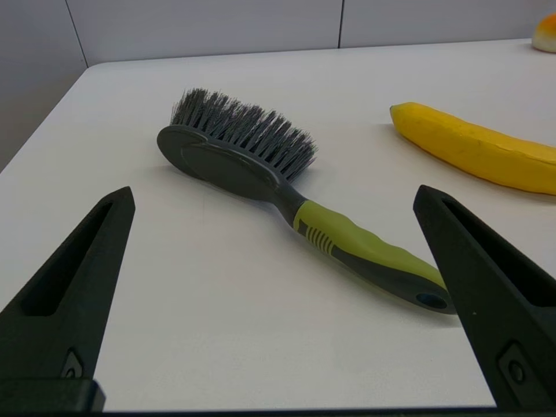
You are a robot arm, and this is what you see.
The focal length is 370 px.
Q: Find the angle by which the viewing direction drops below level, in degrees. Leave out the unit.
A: 41
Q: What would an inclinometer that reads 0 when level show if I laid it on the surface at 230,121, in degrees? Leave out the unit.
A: 13
